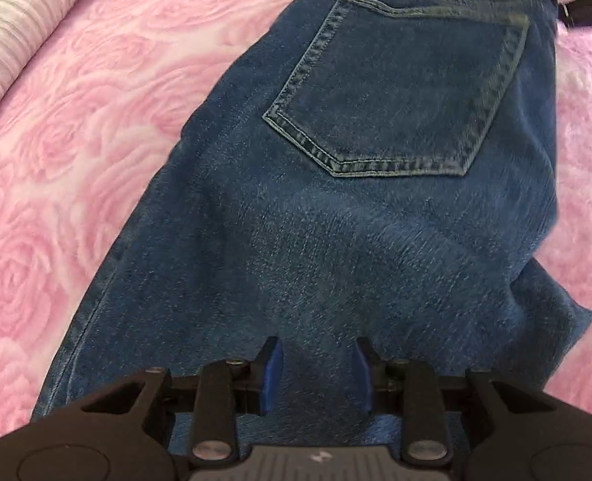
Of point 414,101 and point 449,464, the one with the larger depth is point 414,101.
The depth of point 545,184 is 166 mm.
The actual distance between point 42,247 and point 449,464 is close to 302 mm.
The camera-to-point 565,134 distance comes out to 194 mm.
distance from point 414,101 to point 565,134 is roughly 114 mm
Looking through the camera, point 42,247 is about 244 mm away.
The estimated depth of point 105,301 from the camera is 191 mm.
